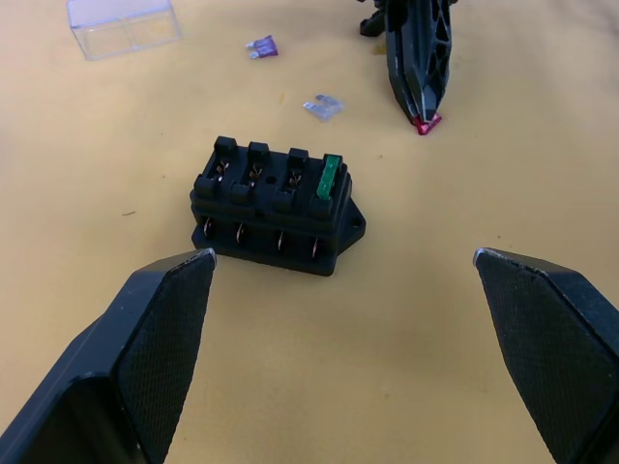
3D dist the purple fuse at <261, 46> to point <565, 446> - 26 centimetres.
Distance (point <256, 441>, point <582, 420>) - 10 centimetres.
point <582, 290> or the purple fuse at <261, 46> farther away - The purple fuse at <261, 46>.
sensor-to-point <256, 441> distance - 13 centimetres.
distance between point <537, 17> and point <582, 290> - 29 centimetres.
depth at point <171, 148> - 21 centimetres.
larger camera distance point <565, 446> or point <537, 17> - Point <537, 17>.
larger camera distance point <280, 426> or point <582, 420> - Point <280, 426>.
